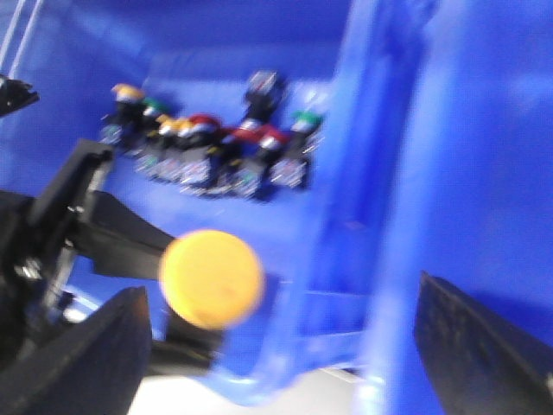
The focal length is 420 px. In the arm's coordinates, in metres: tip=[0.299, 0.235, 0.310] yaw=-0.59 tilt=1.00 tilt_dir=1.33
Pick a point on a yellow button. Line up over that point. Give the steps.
Yellow button: at (210, 270)
Going straight down, the gripper lands at: (393, 372)
Offset right in the picture: about -0.044 m
Offset up in the picture: about 0.030 m
Picture right, in the arm's axes = (cos(yaw), sin(yaw)) = (cos(-0.59), sin(-0.59)) = (0.831, -0.556)
Picture up, in the arm's axes = (-sin(yaw), cos(yaw)) = (0.556, 0.831)
Move = offset right * picture right + offset up * picture up = -0.044 * (0.831, -0.556) + 0.030 * (0.556, 0.831) = (-0.020, 0.049) m
New position = tip + move = (0.299, 0.235) + (-0.020, 0.049) = (0.279, 0.284) m
Distance to move = sqrt((-0.020)^2 + 0.049^2) = 0.053 m
Lined up before the move (within 0.02 m)? 0.053 >= 0.02, so no
